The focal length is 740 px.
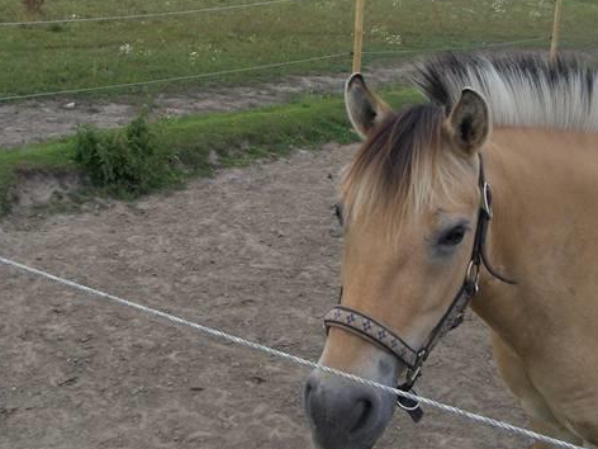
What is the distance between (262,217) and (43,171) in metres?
2.06

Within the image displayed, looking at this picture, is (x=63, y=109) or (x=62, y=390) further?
(x=63, y=109)

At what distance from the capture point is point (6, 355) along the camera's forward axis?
14.6 ft

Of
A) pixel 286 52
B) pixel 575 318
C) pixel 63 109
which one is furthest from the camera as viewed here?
pixel 286 52

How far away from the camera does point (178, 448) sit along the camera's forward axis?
3.72m

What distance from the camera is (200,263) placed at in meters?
5.80

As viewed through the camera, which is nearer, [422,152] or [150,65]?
[422,152]

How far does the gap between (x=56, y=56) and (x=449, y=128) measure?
10.7 metres

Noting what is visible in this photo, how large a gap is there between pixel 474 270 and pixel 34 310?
369 cm

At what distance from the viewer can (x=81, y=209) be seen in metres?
6.68

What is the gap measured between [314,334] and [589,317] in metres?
2.64

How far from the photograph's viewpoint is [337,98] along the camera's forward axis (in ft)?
35.0

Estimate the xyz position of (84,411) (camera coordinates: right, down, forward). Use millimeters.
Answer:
(-1150, 1002, 3991)

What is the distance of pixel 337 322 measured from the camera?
1925mm

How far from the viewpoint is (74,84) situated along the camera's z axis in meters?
10.1

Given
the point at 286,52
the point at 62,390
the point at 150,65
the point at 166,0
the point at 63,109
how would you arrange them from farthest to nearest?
the point at 166,0 → the point at 286,52 → the point at 150,65 → the point at 63,109 → the point at 62,390

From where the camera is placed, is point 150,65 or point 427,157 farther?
point 150,65

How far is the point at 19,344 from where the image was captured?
4572 mm

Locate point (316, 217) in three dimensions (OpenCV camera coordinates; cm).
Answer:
(16, -6, 683)

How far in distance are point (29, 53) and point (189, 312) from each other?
812 cm

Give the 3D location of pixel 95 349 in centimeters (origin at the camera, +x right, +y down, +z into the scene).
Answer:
(-125, 77, 457)

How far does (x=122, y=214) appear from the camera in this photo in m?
6.65

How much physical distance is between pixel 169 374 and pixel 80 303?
3.71 feet
